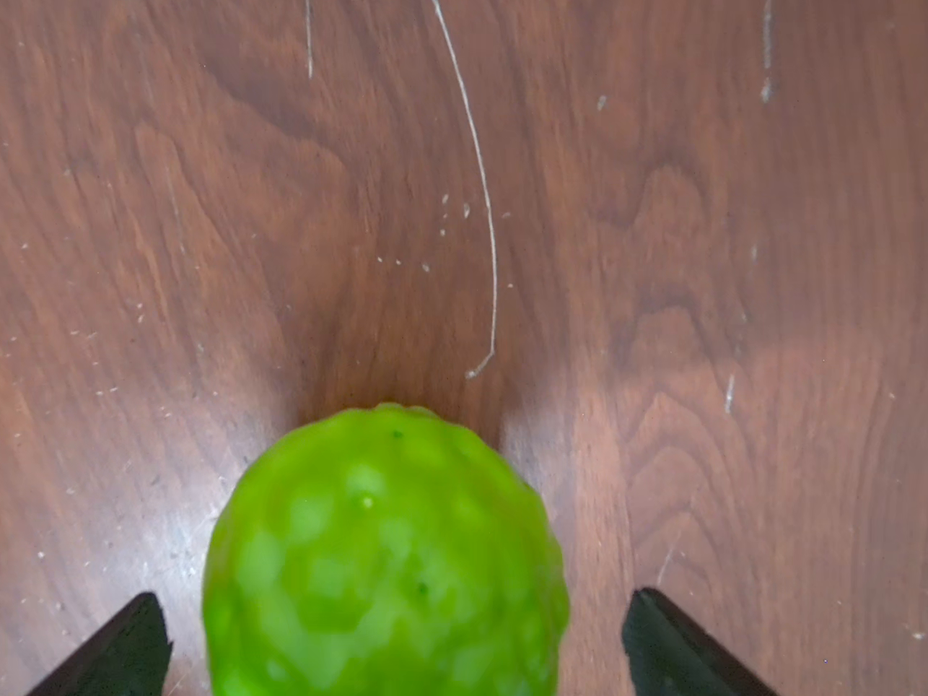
Q: how should the end effector move to reach the bright green round fruit seen at (387, 593), relative to itself
Use inches. Tell me briefly.
A: The fingertips need to go 0.1 inches left, 0.7 inches up and 0.3 inches back.
